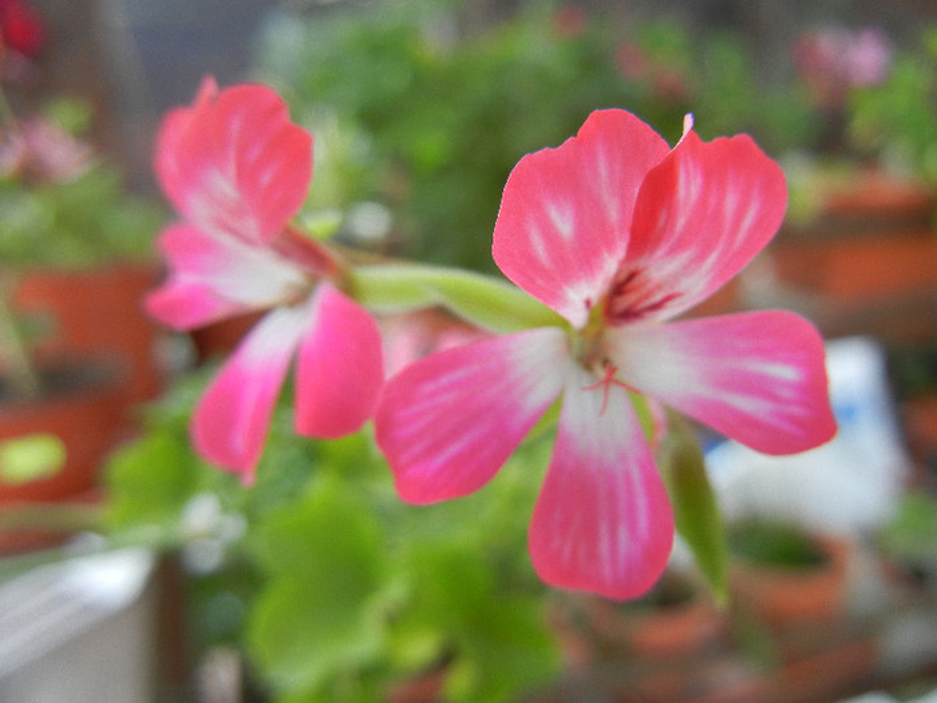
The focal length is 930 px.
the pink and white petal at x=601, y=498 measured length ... 0.020 m
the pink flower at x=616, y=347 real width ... 0.043 m
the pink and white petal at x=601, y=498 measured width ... 0.012 m
